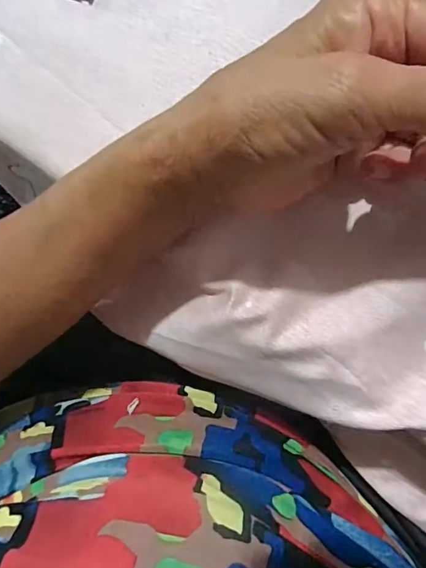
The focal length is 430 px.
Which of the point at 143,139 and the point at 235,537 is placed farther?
the point at 235,537

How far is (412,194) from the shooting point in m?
0.204

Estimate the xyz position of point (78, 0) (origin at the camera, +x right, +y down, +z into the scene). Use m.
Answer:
(-0.070, -0.148, 0.226)

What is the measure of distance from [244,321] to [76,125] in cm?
13.5

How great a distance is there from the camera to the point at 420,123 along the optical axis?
130 millimetres

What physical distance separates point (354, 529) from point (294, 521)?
0.037 m

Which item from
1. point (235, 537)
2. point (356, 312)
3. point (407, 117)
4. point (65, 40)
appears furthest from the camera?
point (65, 40)

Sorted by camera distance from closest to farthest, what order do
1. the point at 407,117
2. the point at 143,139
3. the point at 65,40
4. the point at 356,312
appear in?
the point at 407,117
the point at 143,139
the point at 356,312
the point at 65,40

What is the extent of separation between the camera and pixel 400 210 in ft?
0.673

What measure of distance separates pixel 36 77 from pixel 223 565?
0.245 m

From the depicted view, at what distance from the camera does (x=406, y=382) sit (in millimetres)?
205

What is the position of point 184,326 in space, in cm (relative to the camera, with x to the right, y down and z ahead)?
(-1.5, 2.3, 23.8)

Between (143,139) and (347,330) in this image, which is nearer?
(143,139)

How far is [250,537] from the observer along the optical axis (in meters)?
0.185

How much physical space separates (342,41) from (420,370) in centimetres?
14.9

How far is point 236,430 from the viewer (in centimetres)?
26.1

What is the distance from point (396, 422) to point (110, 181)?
0.551 feet

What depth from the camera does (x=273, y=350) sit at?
216mm

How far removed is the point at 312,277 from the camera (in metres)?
0.210

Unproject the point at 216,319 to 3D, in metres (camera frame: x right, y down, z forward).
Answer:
(0.002, 0.018, 0.224)

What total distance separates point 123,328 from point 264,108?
172 mm

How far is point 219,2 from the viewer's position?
214 mm

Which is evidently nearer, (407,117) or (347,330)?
(407,117)
